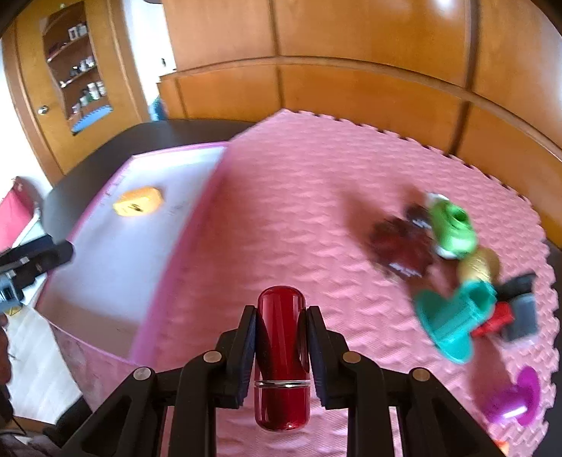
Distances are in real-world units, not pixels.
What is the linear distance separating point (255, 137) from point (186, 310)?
31.0 cm

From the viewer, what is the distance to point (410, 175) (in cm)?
29.4

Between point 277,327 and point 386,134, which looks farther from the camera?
point 386,134

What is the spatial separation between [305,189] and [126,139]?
756mm

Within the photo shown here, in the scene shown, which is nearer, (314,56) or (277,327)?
(277,327)

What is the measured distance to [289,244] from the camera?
224 mm

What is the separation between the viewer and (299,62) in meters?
0.395

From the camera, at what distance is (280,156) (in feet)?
1.098

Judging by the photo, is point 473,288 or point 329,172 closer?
point 473,288

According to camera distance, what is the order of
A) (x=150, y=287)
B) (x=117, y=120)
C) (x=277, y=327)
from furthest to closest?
(x=117, y=120) > (x=150, y=287) > (x=277, y=327)

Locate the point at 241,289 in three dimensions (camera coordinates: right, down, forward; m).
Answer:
(-0.034, 0.052, 0.194)

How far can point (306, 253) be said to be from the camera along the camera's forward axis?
0.215 metres

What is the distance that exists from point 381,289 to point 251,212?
0.514ft

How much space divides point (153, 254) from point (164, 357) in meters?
0.111

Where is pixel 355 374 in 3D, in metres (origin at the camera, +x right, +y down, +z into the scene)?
(0.025, 0.048, 0.063)

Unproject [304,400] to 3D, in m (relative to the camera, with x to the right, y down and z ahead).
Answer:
(0.010, 0.075, 0.083)

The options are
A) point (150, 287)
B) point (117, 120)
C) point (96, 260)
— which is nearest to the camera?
point (150, 287)

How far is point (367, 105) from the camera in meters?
0.386

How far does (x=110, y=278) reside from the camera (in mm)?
202

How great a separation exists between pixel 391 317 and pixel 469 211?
0.205 m

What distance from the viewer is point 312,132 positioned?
0.387 metres

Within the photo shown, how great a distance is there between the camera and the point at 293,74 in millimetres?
420

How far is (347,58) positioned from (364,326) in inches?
17.16
